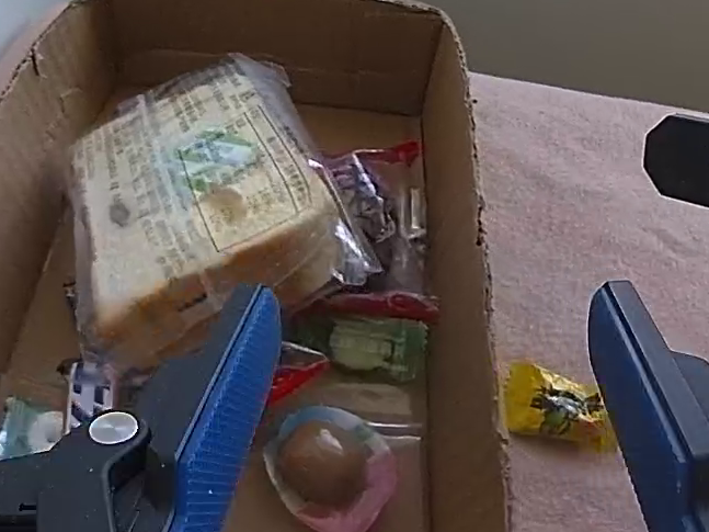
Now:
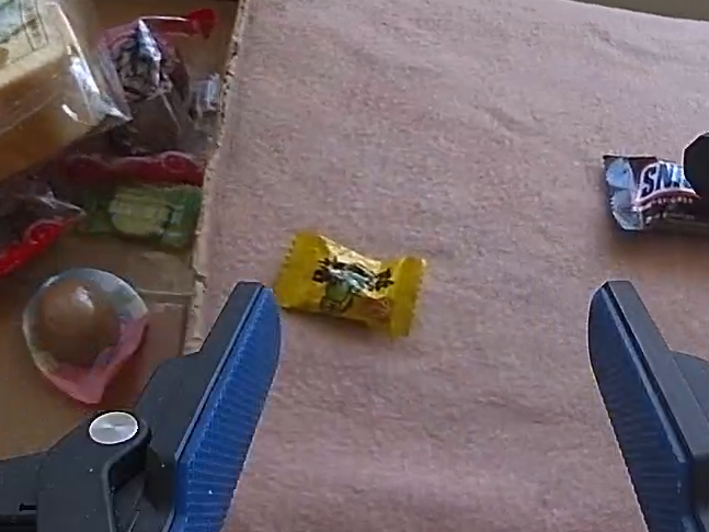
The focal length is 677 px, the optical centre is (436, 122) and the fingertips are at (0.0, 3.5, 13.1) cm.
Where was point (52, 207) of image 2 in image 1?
[291, 353]
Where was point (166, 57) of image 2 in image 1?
[385, 195]
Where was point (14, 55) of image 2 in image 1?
[250, 201]
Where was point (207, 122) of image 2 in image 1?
[413, 251]
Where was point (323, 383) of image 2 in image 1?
[545, 498]
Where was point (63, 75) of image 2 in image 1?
[321, 233]
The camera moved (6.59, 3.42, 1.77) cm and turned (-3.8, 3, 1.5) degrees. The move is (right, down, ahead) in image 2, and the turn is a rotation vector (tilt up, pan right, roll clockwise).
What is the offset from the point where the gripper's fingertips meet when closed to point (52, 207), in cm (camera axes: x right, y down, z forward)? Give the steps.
Match in image 1: (291, 353)
Lens distortion: too large to triangulate
Depth ≈ 18.8 cm
Right of the camera ≈ -12.2 cm
Down from the camera ≈ 2.7 cm
Offset = (right, down, depth) - fingertips = (-12.2, 2.7, 18.8) - (0.0, 3.5, 13.1) = (-12.2, -0.8, 5.7) cm
Between the fingers? no
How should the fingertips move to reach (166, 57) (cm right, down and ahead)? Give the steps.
Match in image 1: (385, 195)
Lens distortion: too large to triangulate
Depth ≈ 22.8 cm
Right of the camera ≈ -9.7 cm
Down from the camera ≈ -2.3 cm
Offset = (right, down, depth) - fingertips = (-9.7, -2.3, 22.8) - (0.0, 3.5, 13.1) = (-9.7, -5.8, 9.7) cm
Between the fingers? no
